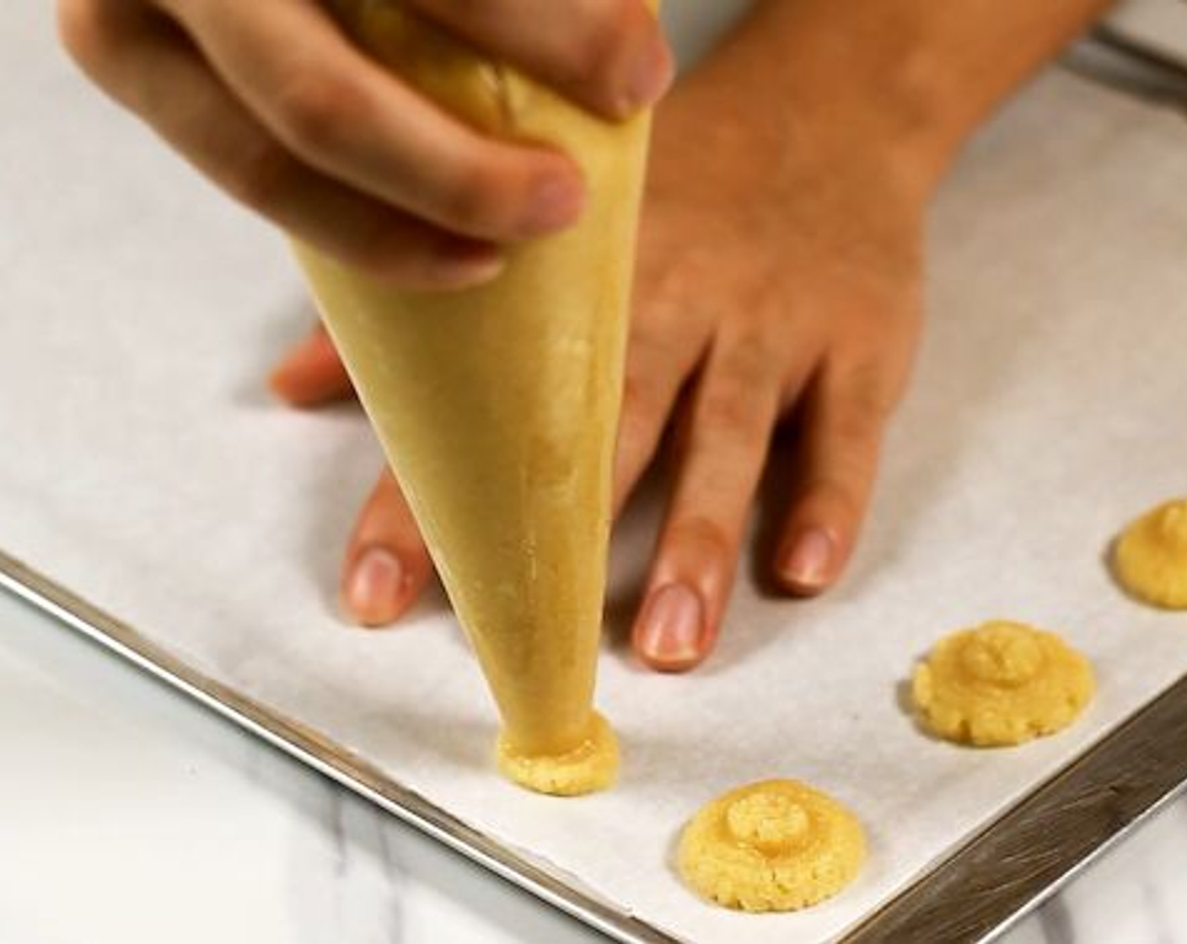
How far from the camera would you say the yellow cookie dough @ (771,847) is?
approx. 66.4 cm
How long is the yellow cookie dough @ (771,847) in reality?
approx. 3.4 cm
